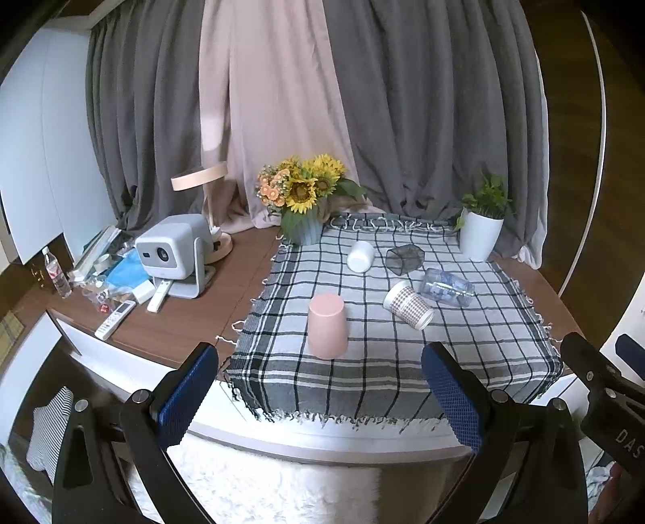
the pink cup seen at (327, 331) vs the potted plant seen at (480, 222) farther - The potted plant
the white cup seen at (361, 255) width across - 63 mm
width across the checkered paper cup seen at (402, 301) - 59 mm
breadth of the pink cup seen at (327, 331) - 66 mm
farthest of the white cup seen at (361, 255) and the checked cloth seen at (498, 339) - The white cup
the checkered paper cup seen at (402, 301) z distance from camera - 472 mm
